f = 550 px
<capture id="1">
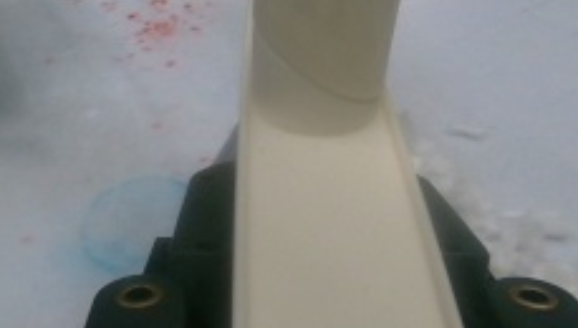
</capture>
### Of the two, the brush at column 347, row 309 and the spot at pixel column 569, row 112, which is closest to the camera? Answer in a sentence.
The closer one is the brush at column 347, row 309.

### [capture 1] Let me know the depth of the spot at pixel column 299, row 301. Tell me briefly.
Estimated at 7.6 cm.

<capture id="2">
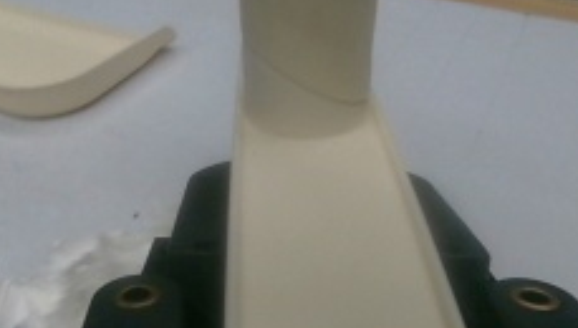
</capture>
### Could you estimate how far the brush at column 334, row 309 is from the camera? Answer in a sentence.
I'd estimate 7.4 cm.

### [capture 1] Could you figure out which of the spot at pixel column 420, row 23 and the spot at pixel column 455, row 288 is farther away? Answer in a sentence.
I'd go with the spot at pixel column 420, row 23.

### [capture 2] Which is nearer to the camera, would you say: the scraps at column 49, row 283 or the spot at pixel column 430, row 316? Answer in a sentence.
That would be the spot at pixel column 430, row 316.

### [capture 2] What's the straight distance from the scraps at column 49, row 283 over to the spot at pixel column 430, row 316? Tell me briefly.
roughly 15.3 cm

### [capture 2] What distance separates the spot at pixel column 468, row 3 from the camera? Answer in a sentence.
The spot at pixel column 468, row 3 sits about 38.4 cm away.

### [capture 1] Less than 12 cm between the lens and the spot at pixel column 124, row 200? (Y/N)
N

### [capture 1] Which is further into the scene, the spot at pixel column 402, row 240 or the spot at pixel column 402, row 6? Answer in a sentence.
The spot at pixel column 402, row 6 is further away.

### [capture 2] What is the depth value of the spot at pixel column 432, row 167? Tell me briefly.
Around 24.0 cm.

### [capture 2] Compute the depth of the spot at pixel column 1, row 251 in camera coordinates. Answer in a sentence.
Its depth is about 19.6 cm.

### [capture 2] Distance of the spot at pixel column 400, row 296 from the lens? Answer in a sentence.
It's 7.6 cm away.

